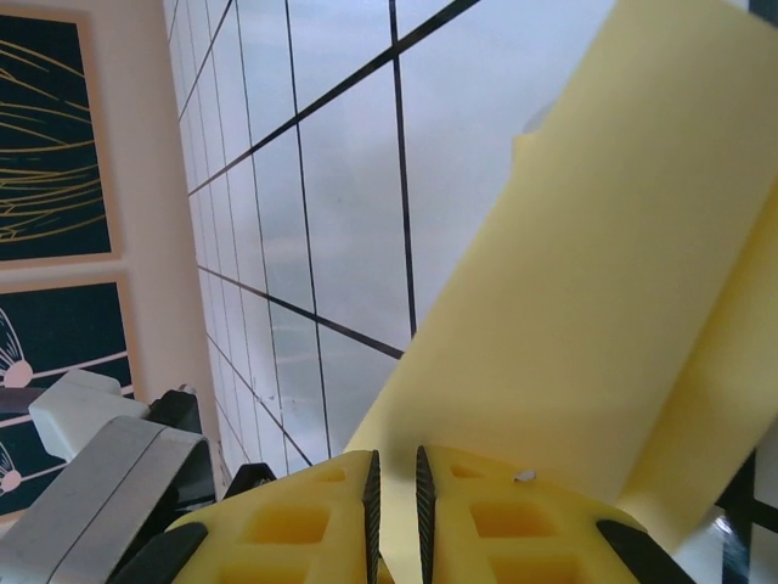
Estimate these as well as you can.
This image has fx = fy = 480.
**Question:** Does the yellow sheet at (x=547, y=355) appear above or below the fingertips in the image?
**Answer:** above

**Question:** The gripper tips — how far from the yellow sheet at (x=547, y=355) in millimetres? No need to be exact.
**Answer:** approx. 38 millimetres

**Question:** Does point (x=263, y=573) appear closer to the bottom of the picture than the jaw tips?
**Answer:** yes

